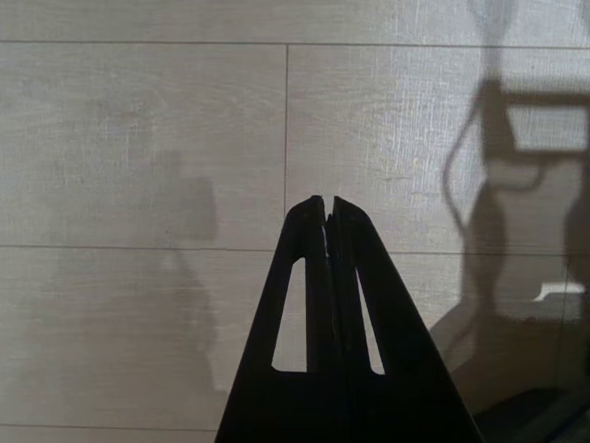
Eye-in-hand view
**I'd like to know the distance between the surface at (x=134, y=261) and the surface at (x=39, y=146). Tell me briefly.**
The distance is about 0.144 m.

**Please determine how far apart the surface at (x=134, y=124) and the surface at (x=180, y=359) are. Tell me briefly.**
Just about 0.242 m.

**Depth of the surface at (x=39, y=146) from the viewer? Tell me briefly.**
Roughly 0.505 m.

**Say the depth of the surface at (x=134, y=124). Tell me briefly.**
0.503 m.

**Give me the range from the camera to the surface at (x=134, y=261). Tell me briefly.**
About 0.523 m.

